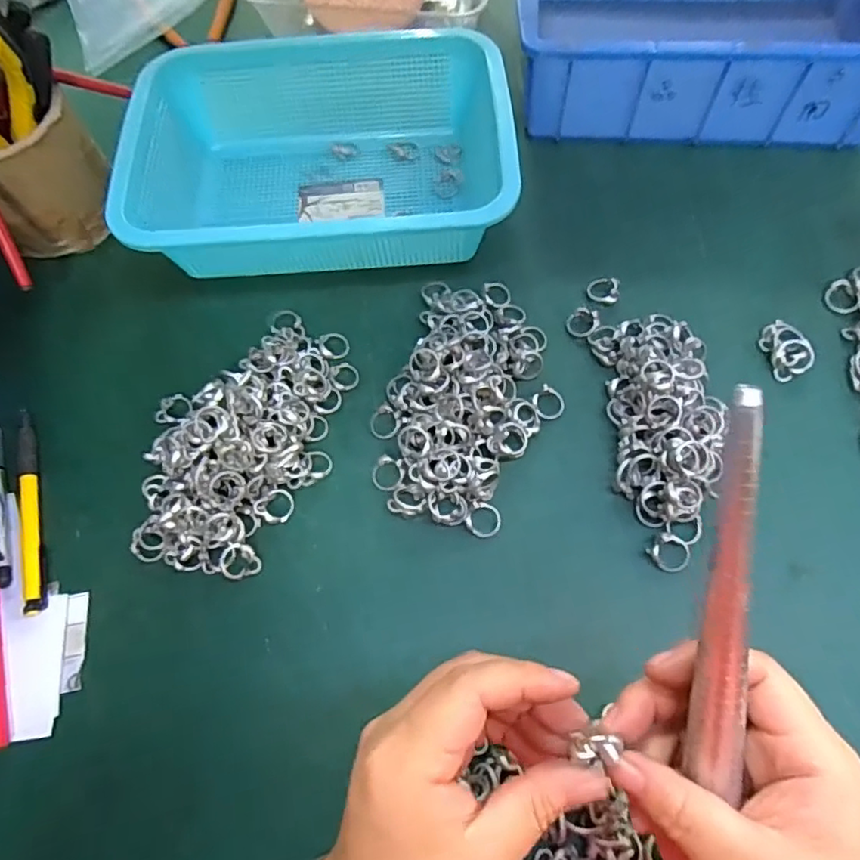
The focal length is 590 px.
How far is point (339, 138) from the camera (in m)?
0.404
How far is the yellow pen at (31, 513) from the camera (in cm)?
37.0
